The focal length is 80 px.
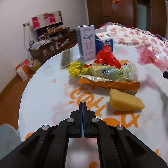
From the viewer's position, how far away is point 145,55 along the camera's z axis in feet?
0.458

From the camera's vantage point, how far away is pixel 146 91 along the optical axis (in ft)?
0.566

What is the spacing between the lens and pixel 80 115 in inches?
3.46

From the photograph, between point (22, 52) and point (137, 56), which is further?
point (22, 52)

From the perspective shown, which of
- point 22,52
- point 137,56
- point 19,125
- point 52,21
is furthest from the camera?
point 52,21

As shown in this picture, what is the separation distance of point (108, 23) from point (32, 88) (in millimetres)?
2033

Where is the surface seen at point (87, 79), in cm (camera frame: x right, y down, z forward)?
(0.8, -1.1, 18.7)

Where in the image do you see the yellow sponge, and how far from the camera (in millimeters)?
(125,102), 131 millimeters

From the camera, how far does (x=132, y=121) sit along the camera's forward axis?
0.132 meters

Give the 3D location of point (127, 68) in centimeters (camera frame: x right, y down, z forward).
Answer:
(11.8, -4.1, 19.2)

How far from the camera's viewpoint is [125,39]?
66.7cm

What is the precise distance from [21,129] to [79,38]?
0.318 metres

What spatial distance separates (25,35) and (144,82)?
2.123 m

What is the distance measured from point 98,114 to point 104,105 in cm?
2.5

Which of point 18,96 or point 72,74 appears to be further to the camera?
point 18,96

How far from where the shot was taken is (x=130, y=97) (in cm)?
14.0

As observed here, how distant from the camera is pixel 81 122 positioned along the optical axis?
7.9 centimetres

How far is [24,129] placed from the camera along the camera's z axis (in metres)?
0.127
